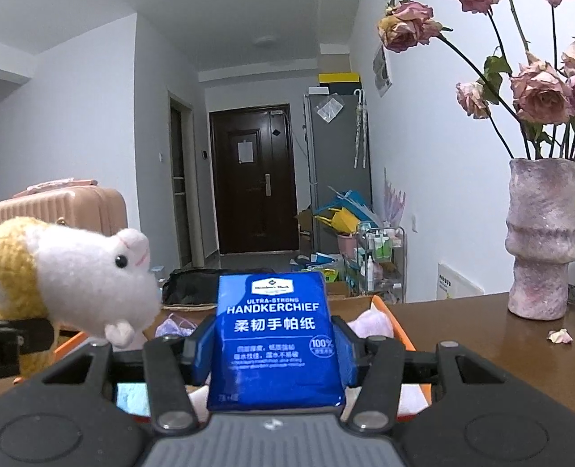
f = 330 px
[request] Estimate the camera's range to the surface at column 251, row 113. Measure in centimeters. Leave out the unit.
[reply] 458.5
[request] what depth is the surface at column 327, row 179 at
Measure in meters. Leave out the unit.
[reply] 2.949
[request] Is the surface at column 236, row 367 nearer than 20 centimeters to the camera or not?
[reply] yes
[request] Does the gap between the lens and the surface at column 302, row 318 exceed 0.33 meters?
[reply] no
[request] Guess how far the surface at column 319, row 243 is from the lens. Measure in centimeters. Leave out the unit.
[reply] 305.0
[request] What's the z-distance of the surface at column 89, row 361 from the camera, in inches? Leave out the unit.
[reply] 2.9
